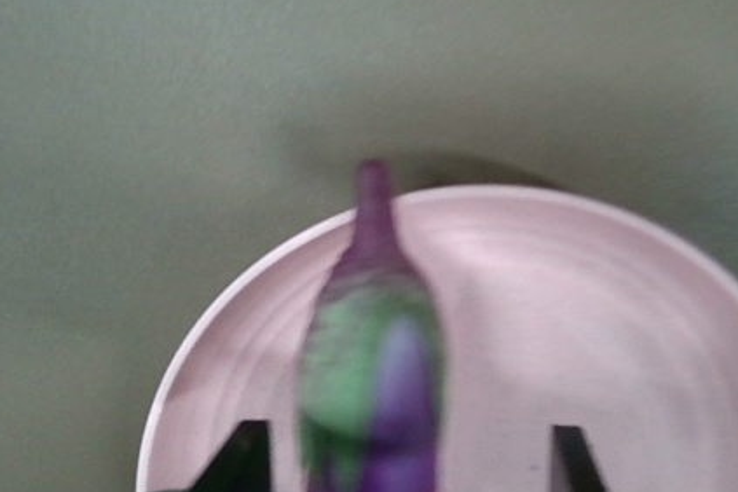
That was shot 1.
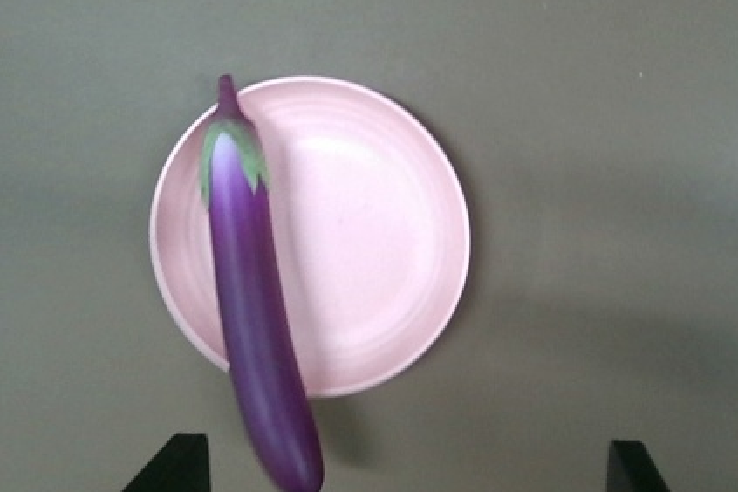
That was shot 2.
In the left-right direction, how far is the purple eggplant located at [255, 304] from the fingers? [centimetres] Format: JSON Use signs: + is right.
{"right_cm": -10.3}

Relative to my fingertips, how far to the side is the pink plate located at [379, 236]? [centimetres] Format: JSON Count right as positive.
{"right_cm": -3.6}

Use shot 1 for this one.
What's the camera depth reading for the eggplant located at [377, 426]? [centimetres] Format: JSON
{"value_cm": 15.0}

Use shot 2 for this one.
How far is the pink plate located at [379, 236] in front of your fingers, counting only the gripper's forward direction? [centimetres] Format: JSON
{"value_cm": 27.0}

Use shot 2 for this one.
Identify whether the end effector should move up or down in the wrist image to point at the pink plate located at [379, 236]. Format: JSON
{"value": "up"}

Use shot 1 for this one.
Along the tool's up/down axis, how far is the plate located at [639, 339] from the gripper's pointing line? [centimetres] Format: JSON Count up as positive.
{"up_cm": 2.4}

